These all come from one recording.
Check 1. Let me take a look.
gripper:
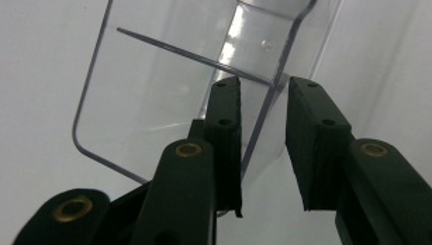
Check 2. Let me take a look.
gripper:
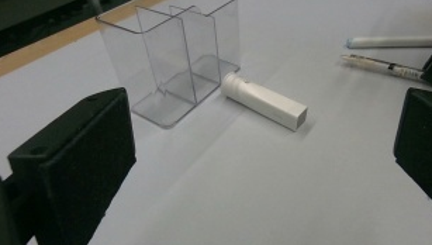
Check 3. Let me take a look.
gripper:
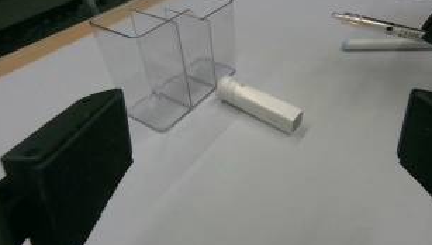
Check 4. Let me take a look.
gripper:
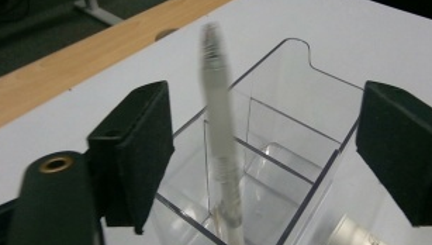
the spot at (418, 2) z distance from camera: 59.4 centimetres
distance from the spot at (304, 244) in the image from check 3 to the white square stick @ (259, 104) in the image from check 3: 13.0 centimetres
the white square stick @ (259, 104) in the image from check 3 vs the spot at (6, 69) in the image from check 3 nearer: the white square stick @ (259, 104) in the image from check 3
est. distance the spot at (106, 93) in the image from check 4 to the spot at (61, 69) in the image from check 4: 9.6 centimetres
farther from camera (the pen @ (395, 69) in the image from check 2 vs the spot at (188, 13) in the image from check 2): the pen @ (395, 69) in the image from check 2
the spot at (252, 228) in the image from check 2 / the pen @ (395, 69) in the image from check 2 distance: 23.6 centimetres
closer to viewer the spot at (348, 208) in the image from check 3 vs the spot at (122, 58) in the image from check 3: the spot at (348, 208) in the image from check 3
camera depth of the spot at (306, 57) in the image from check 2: 37.0 centimetres
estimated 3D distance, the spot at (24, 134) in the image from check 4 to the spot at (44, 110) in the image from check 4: 2.9 centimetres
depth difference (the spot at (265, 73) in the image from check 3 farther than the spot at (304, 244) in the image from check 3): 15.3 centimetres
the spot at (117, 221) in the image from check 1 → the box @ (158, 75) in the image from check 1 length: 15.7 centimetres
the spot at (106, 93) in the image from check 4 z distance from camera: 30.4 centimetres
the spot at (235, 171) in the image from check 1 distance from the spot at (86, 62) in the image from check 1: 19.3 centimetres
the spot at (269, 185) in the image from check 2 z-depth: 24.1 centimetres
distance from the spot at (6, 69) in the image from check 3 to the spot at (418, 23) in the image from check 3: 58.7 centimetres
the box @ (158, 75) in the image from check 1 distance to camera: 21.2 centimetres
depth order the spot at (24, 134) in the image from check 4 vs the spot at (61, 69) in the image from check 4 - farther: the spot at (61, 69) in the image from check 4
